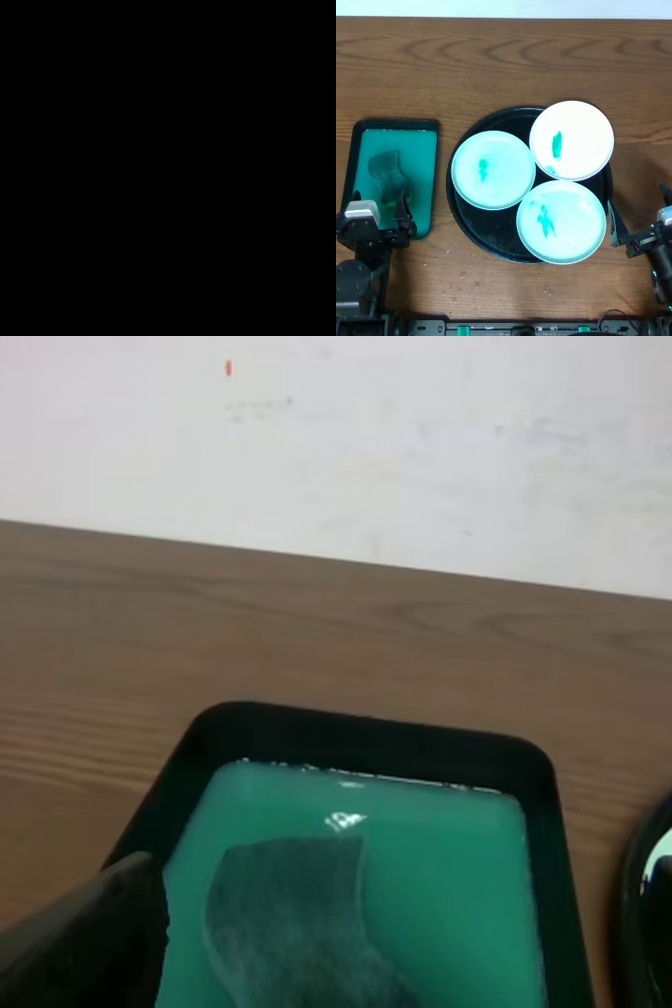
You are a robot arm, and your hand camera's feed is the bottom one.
(1) In which direction and by how much should the end effector translate sideways to align with the cloth at 291,919 (meters)? Digits only. Positive means right.
Solution: -0.044
(2) From the fingertips, how far forward (along the gripper axis) is the cloth at 291,919 (meters)? Digits only.
Solution: 0.098
(3) tell me up or down in the wrist image to point at the cloth at 291,919
Solution: down
